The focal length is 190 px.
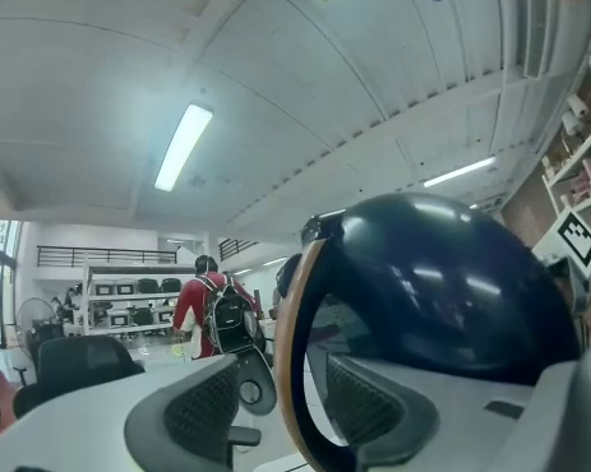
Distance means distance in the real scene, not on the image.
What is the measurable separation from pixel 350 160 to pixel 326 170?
340 mm

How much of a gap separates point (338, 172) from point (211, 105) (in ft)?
6.551

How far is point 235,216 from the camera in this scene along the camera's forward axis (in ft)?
12.178

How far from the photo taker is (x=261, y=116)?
1.751 metres

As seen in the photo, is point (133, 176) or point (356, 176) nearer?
point (133, 176)

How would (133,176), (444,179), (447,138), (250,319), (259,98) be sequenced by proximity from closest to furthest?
(250,319) → (259,98) → (133,176) → (447,138) → (444,179)

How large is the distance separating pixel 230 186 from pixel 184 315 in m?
2.054

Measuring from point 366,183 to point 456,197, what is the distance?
300.3 cm

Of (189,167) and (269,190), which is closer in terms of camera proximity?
(189,167)

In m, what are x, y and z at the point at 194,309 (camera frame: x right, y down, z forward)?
(-0.726, 0.515, 1.208)

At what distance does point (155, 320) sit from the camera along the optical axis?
211.4 centimetres

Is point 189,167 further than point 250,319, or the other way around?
point 189,167

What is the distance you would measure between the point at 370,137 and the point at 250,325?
7.684 ft

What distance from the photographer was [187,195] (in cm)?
269.9

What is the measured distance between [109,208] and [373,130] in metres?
3.820

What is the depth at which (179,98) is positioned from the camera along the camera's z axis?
4.339 feet

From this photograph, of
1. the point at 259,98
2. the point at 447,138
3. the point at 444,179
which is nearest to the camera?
the point at 259,98

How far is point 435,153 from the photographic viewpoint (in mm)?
2594

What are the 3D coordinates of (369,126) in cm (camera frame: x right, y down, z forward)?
(86.1, -128.8, 207.9)

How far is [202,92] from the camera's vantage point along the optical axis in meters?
1.342

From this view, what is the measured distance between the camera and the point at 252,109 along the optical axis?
1.644 m

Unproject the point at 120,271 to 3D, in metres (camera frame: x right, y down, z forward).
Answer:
(-2.475, 0.423, 2.096)

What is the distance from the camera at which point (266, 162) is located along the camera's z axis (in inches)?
95.60
